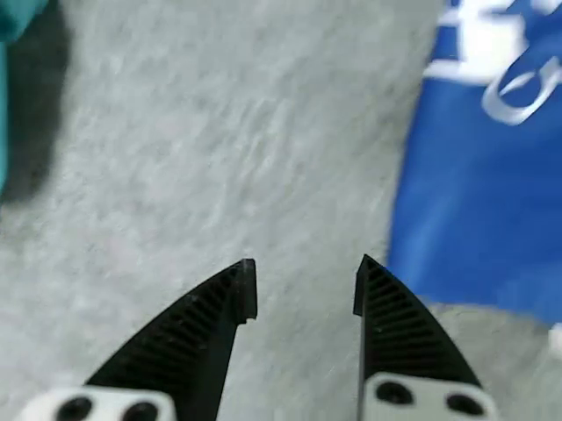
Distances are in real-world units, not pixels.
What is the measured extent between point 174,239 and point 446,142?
146 mm

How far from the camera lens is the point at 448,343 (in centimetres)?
9.0

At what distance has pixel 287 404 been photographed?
250 millimetres

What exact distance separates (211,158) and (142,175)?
3.6 cm

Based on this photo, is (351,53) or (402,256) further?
(402,256)

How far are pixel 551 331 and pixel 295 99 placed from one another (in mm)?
203

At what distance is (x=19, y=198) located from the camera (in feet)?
0.67

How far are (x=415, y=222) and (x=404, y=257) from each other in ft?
0.07

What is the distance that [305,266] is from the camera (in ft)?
0.72

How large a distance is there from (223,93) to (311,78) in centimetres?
4.1

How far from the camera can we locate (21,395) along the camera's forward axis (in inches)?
9.83

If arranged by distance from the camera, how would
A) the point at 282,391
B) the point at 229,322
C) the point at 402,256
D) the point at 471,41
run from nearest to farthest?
the point at 229,322, the point at 471,41, the point at 402,256, the point at 282,391

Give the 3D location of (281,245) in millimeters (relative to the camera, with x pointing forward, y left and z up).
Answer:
(214, -6, -21)

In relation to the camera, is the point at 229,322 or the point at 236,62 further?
the point at 236,62

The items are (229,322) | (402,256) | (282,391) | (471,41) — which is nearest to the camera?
(229,322)

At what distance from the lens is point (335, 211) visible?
0.21 meters

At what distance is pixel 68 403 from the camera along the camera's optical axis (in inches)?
2.81

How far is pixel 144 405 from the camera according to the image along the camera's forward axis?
2.82 inches

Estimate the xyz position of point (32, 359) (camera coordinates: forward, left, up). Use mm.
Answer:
(240, 143, -92)

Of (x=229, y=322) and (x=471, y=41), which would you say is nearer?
(x=229, y=322)

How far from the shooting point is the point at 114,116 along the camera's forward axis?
19.0cm

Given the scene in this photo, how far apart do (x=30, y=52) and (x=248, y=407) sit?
22.8cm

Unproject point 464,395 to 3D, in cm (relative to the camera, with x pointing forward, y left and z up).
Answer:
(7.3, -3.6, -3.5)
